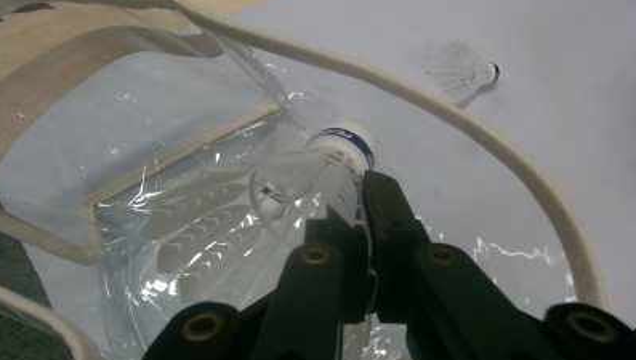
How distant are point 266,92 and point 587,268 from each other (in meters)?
0.301

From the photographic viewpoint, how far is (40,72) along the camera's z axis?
200 millimetres

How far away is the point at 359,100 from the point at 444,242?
0.169m

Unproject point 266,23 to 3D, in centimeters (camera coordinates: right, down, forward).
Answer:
(-5.6, -17.1, 37.9)

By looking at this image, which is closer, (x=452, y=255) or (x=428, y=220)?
(x=452, y=255)

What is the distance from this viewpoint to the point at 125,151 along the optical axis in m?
0.317

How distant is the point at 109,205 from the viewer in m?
0.298

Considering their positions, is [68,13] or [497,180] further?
[497,180]

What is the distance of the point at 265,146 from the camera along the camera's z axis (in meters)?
0.336

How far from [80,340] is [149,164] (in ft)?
0.736

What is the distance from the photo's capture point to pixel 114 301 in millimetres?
284

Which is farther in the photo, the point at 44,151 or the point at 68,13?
the point at 44,151

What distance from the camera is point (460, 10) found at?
0.425 m

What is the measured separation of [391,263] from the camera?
0.079m

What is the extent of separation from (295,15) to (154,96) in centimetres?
17.6

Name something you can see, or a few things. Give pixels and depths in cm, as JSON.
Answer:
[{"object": "white feathered shuttlecock", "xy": [322, 159], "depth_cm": 14.1}]

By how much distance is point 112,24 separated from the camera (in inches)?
7.78

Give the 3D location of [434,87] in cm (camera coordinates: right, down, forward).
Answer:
(13.1, -10.4, 38.5)
